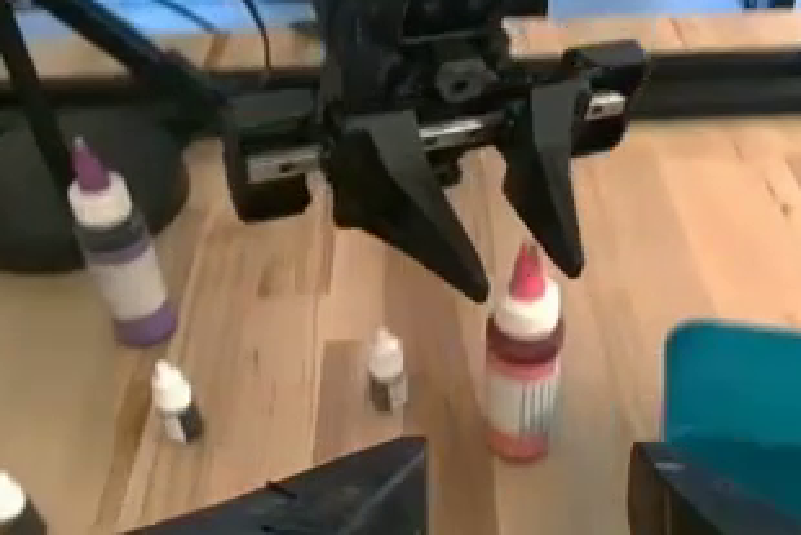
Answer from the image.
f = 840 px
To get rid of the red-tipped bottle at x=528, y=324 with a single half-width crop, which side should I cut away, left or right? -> right
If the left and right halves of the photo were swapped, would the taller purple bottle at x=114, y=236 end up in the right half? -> yes
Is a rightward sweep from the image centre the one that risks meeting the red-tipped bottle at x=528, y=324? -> yes
